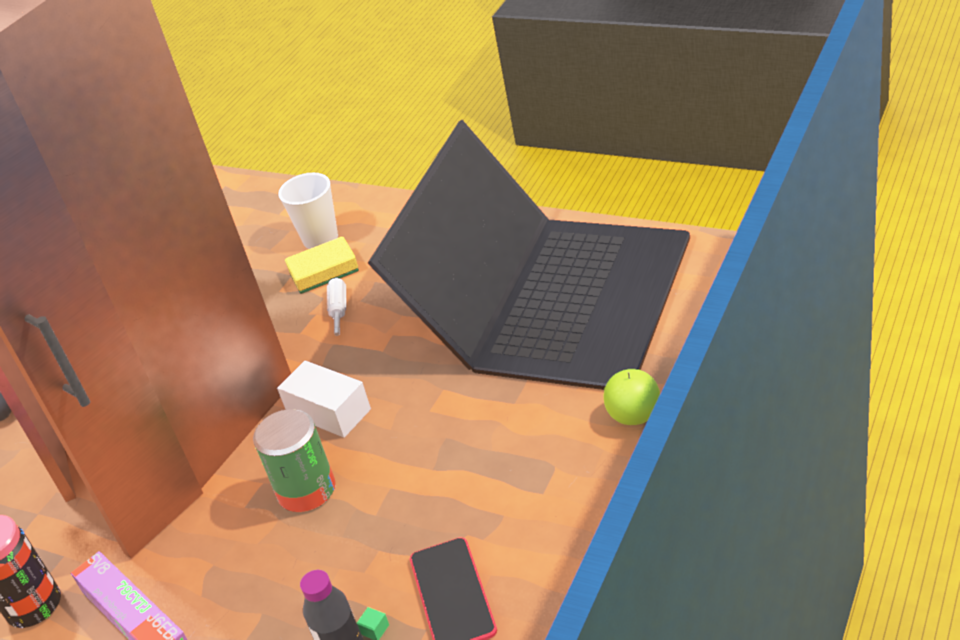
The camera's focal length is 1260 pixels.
whats closer to the camera pixel x=277, y=424 or the laptop at x=524, y=275
Return JSON.
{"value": "pixel x=277, y=424"}
How far off is the screwdriver at x=336, y=302 from whoever took this picture, in centimeters? Return JSON.
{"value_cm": 178}
I want to know how far the phone at x=452, y=592 is from the camera. In centimeters, please. Return JSON.
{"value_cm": 138}
What's the distance between the laptop at x=524, y=275 and pixel x=3, y=621, in centimeters? Return JSON.
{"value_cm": 81}
Give me the range from the camera to pixel x=639, y=344. In centimeters, please. Return JSON.
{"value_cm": 163}
Between the can at x=294, y=460 and the screwdriver at x=336, y=302, what's the distance, in centimeters? Return JSON.
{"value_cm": 37}
What's the camera's distance to pixel x=248, y=214, in centimeters? Return JSON.
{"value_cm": 204}
